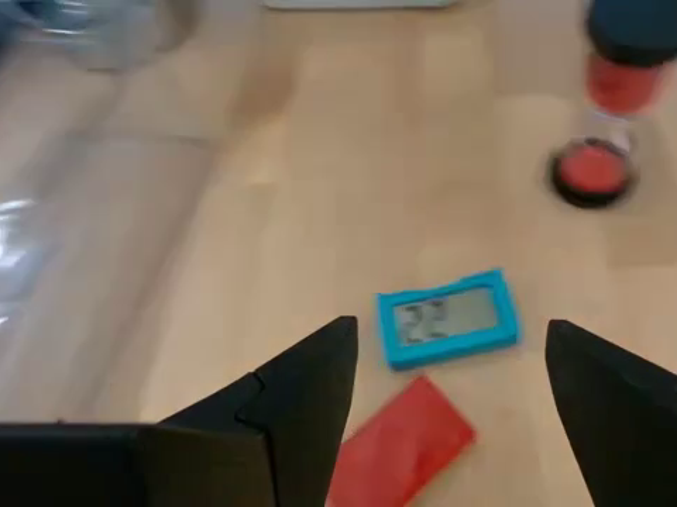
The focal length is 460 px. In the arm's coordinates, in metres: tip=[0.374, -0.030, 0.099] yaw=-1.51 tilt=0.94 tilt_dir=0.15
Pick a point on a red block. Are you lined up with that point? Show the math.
Red block: pixel (402, 442)
Going straight down, the gripper lands at: (461, 427)
Error right in the picture ≈ -0.023 m
Error up in the picture ≈ -0.006 m
Picture right, in the arm's axes = (cos(yaw), sin(yaw)) = (cos(-1.51), sin(-1.51)) = (0.061, -0.998)
Picture up, in the arm's axes = (-sin(yaw), cos(yaw)) = (0.998, 0.061)
Move = error right * picture right + error up * picture up = -0.023 * (0.061, -0.998) + (-0.006) * (0.998, 0.061) = (-0.007, 0.023) m
Target = tip + move = (0.374, -0.030) + (-0.007, 0.023) = (0.367, -0.007) m
Distance to move = sqrt((-0.007)^2 + 0.023^2) = 0.024 m
Lined up (within 0.02 m)? 0.024 >= 0.02, so no
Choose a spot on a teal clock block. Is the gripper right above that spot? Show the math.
Teal clock block: pixel (447, 320)
Going straight down, the gripper lands at: (461, 427)
Error right in the picture ≈ -0.003 m
Error up in the picture ≈ 0.048 m
Picture right, in the arm's axes = (cos(yaw), sin(yaw)) = (cos(-1.51), sin(-1.51)) = (0.061, -0.998)
Picture up, in the arm's axes = (-sin(yaw), cos(yaw)) = (0.998, 0.061)
Move = error right * picture right + error up * picture up = -0.003 * (0.061, -0.998) + 0.048 * (0.998, 0.061) = (0.048, 0.006) m
Target = tip + move = (0.374, -0.030) + (0.048, 0.006) = (0.422, -0.024) m
Distance to move = sqrt(0.048^2 + 0.006^2) = 0.048 m
Lined up (within 0.02 m)? 0.048 >= 0.02, so no
